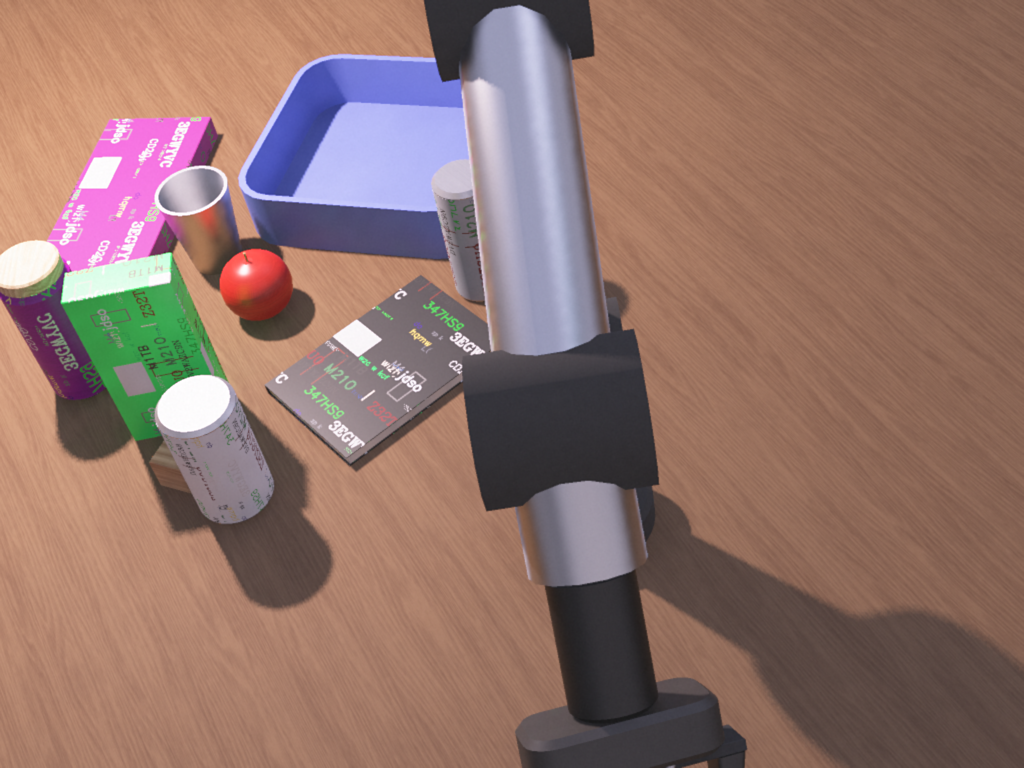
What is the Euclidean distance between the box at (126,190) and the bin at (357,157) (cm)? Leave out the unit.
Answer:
24
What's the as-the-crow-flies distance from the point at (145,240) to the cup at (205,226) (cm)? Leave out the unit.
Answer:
10
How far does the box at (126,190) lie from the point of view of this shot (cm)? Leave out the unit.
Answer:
147
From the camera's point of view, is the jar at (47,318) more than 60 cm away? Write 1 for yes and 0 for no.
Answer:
1
